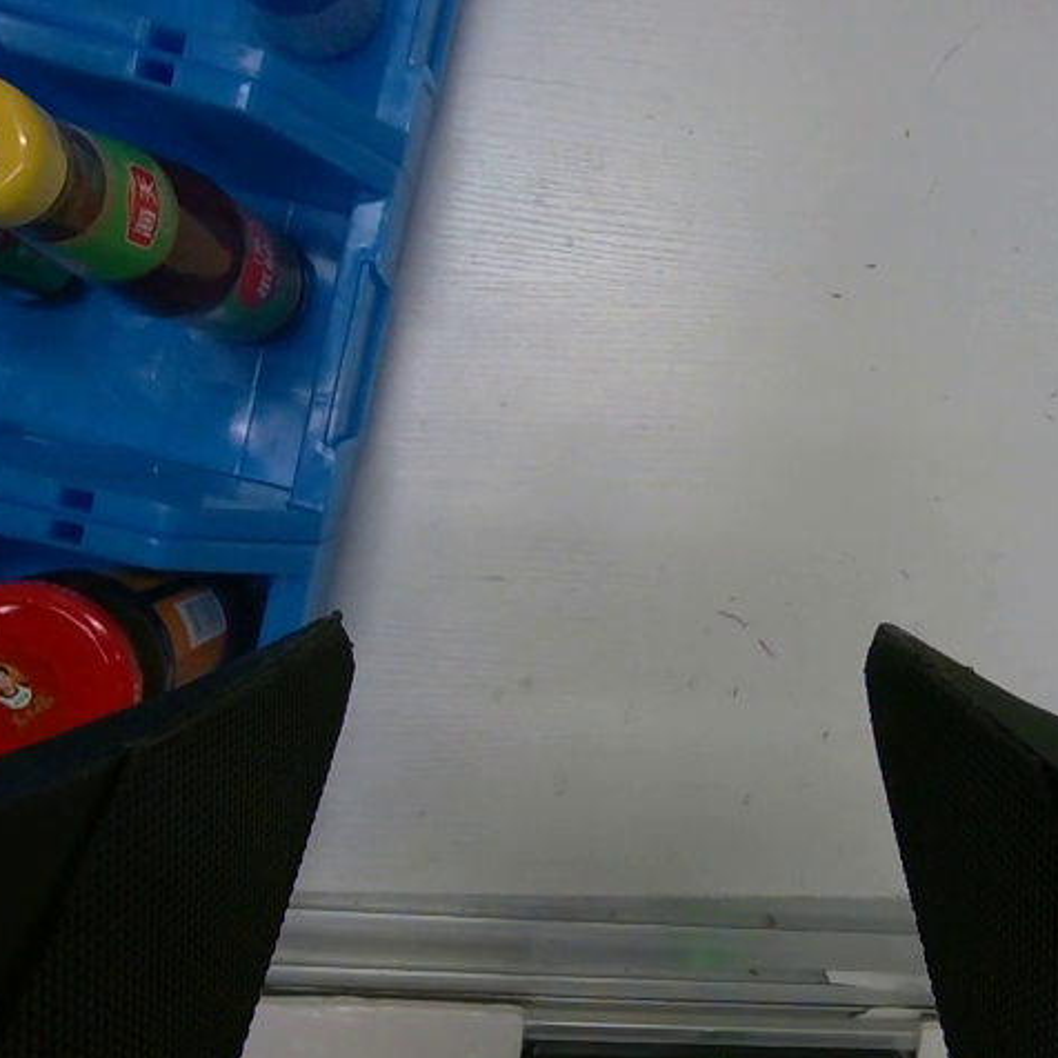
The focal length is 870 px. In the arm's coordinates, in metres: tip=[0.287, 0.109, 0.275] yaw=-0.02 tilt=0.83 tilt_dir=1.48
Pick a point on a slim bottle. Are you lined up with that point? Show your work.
Slim bottle: pixel (132, 218)
Going straight down, the gripper lands at: (587, 545)
Offset right in the picture ≈ -0.133 m
Offset up in the picture ≈ 0.103 m
Picture right, in the arm's axes = (cos(yaw), sin(yaw)) = (cos(-0.02), sin(-0.02)) = (1.000, -0.020)
Picture up, in the arm's axes = (-sin(yaw), cos(yaw)) = (0.020, 1.000)
Move = offset right × picture right + offset up × picture up = -0.133 × (1.000, -0.020) + 0.103 × (0.020, 1.000) = (-0.131, 0.106) m
Target = tip + move = (0.287, 0.109) + (-0.131, 0.106) = (0.156, 0.215) m
Length of the move = √((-0.131)² + 0.106²) = 0.169 m
Lined up (within 0.02 m)? 0.169 ≥ 0.02, so no
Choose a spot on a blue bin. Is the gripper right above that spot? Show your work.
Blue bin: pixel (105, 436)
Going straight down, the gripper lands at: (587, 545)
Offset right in the picture ≈ -0.217 m
Offset up in the picture ≈ 0.050 m
Picture right, in the arm's axes = (cos(yaw), sin(yaw)) = (cos(-0.02), sin(-0.02)) = (1.000, -0.020)
Picture up, in the arm's axes = (-sin(yaw), cos(yaw)) = (0.020, 1.000)
Move = offset right × picture right + offset up × picture up = -0.217 × (1.000, -0.020) + 0.050 × (0.020, 1.000) = (-0.216, 0.054) m
Target = tip + move = (0.287, 0.109) + (-0.216, 0.054) = (0.071, 0.163) m
Length of the move = √((-0.216)² + 0.054²) = 0.223 m
Lined up (within 0.02 m)? 0.223 ≥ 0.02, so no
